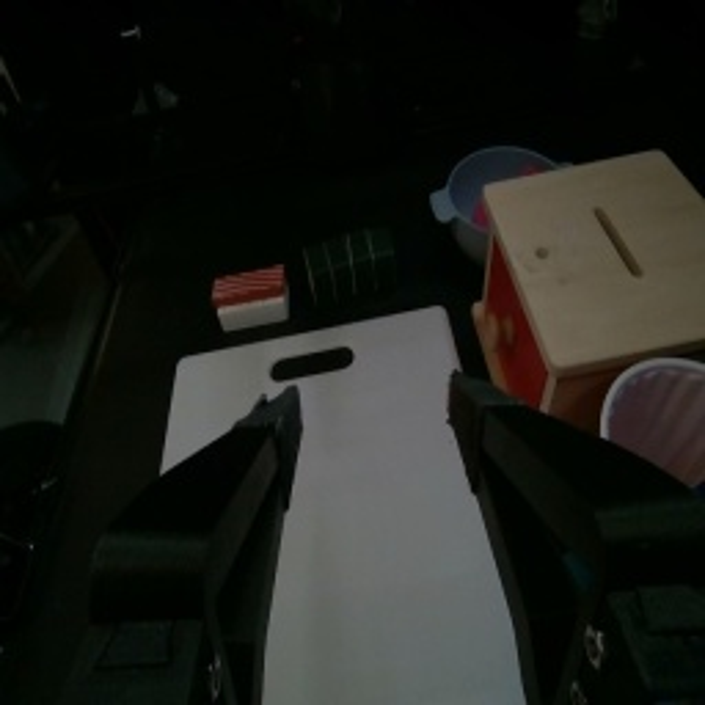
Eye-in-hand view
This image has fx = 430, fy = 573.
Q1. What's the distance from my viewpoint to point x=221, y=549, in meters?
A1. approximately 0.078m

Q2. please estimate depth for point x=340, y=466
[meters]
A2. approximately 0.331m

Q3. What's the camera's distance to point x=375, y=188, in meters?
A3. approximately 0.515m

